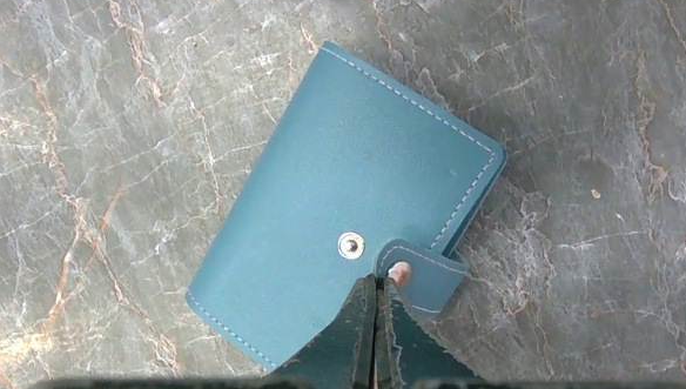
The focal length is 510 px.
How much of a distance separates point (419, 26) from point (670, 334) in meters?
0.146

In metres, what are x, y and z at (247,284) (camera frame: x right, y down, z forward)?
(-0.032, 0.031, 0.174)

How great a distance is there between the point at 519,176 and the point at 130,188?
0.154 metres

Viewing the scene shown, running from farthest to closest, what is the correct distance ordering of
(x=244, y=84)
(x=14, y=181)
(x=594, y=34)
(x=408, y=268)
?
(x=14, y=181)
(x=244, y=84)
(x=594, y=34)
(x=408, y=268)

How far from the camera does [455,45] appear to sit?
18.7cm

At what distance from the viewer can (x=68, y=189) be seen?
219 millimetres

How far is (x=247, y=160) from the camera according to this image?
0.667ft

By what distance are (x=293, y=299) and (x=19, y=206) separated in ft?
0.442

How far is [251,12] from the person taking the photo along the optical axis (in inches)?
7.91

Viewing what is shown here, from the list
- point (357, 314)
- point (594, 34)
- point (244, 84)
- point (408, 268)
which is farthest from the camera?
point (244, 84)

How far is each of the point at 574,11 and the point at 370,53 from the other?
7.4 cm

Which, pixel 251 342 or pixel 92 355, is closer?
pixel 251 342

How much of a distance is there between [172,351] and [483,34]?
0.176 metres

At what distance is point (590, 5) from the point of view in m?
0.177

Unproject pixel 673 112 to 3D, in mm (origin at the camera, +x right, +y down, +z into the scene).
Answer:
(117, -29, 172)

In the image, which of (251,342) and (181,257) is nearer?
(251,342)

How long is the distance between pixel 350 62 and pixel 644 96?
0.104m

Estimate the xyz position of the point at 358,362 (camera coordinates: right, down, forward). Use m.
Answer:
(0.003, 0.028, 0.083)

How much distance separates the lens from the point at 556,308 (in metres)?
0.182

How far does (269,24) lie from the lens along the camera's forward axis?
0.200 m

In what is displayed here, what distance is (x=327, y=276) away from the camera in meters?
0.166

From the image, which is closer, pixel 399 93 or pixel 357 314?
pixel 357 314

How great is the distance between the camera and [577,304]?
18.1cm
